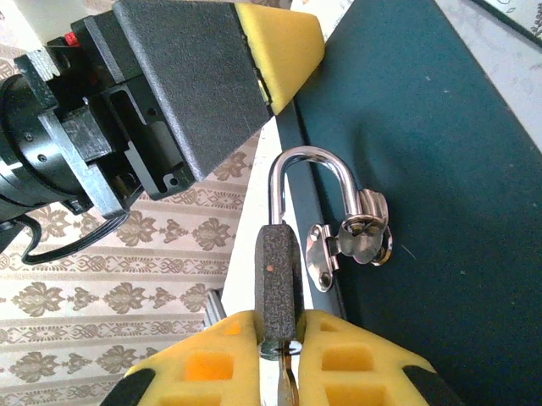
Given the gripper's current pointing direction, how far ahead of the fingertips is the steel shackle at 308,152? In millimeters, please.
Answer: 41
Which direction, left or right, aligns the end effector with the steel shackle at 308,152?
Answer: right
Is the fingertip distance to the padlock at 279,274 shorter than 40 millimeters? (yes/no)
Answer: yes
